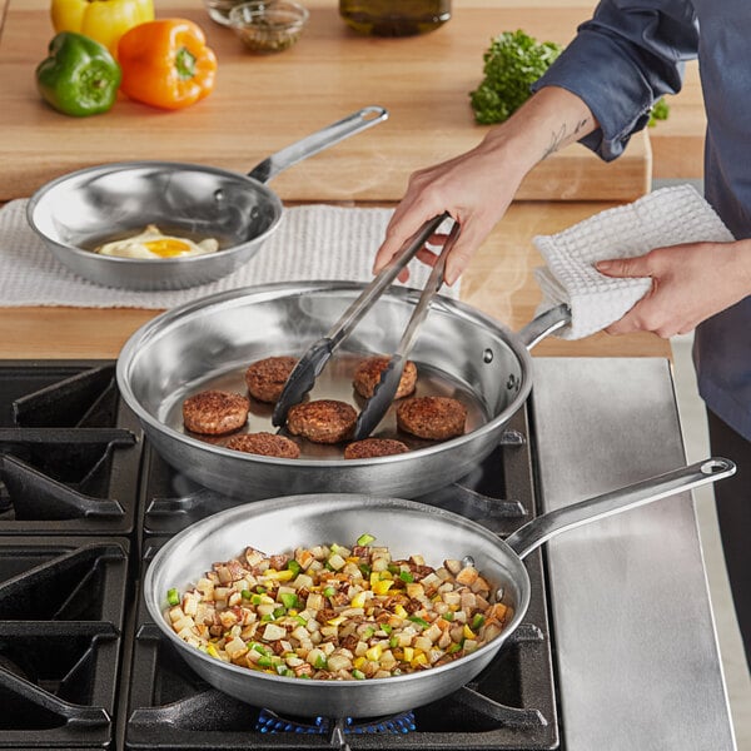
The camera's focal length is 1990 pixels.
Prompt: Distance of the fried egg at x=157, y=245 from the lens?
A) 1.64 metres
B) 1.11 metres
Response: A) 1.64 metres

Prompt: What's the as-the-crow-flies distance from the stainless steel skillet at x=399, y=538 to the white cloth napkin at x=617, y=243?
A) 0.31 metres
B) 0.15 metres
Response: A) 0.31 metres

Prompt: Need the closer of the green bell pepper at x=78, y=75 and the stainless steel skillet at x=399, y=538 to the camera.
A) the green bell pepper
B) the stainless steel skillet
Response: B) the stainless steel skillet

